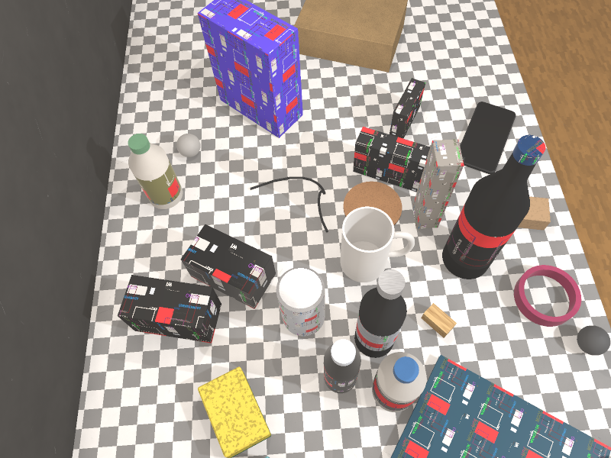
Query: How far off is the ball seen at 593,340 from whoever took this picture? [cm] No need to be exact. Just the number.
Result: 72
Query: Can you tell me whether the point at 208,168 or the point at 241,289 is closer to the camera?
Result: point at 241,289
Query: Check whether the box seen at 229,266 lies at a greater depth than the point at 311,43. Return a boolean.
Result: false
Query: Which is at less depth: the point at 415,304 or the can seen at 302,301?
Result: can seen at 302,301
Query: Is the point at 532,230 at less than 60 centimetres from the camera? Return a boolean.
Result: false
Query: Looking at this photo, what's the depth of the point at 85,50? [cm] No need to be exact. Just the number.
Result: 87
Query: Camera distance of the point at 195,154? [cm] No need to be exact. Just the number.
Result: 93
